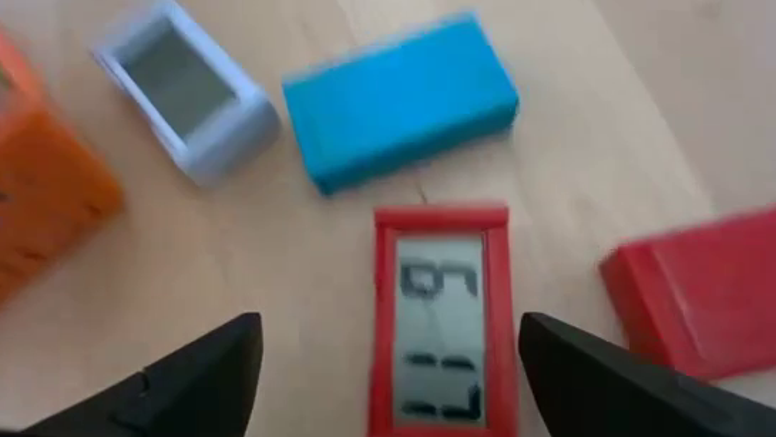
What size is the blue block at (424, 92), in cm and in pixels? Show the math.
True size ≈ 6.0 cm
Edge pixels: (298, 139), (500, 65)
Size in pixels = sqrt((500 - 298)^2 + (139 - 65)^2) = 215 px
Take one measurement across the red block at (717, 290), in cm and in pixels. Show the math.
True size ≈ 3.3 cm
Edge pixels: (703, 225), (736, 374)
Size in pixels = sqrt((736 - 703)^2 + (374 - 225)^2) = 153 px
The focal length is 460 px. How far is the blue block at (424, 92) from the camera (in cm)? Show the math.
Distance = focal length * true size / size in pixels = 460 * 6.0 / 215 = 12.8 cm
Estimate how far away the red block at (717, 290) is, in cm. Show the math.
Distance = focal length * true size / size in pixels = 460 * 3.3 / 153 = 9.9 cm
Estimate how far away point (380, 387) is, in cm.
11.4
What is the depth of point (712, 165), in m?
0.126
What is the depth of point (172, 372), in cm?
7.4
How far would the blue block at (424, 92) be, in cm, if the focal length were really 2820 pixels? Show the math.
Distance = focal length * true size / size in pixels = 2820 * 6.0 / 215 = 78.7 cm
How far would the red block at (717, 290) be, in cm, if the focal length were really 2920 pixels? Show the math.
Distance = focal length * true size / size in pixels = 2920 * 3.3 / 153 = 63.0 cm
